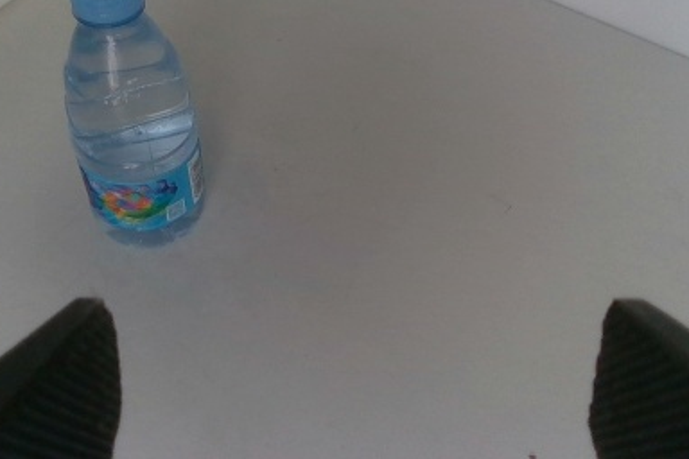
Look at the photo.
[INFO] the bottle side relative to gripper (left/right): Left
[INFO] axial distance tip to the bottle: 10.5 inches
